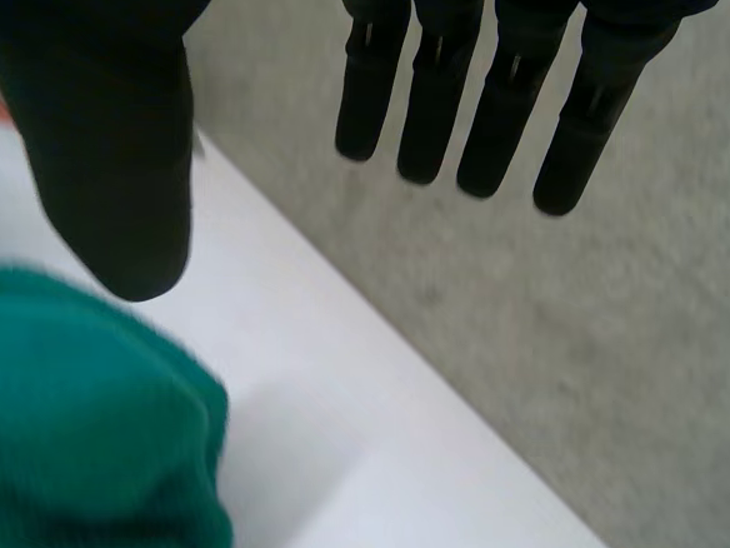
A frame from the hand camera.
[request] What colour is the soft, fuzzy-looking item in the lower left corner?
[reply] Green
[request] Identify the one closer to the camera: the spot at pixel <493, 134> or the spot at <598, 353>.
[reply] It looks like the spot at pixel <493, 134> is nearer.
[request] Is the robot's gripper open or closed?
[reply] The gripper is open, with its thumb held apart from its fingers.
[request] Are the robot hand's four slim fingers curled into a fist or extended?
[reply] Extended
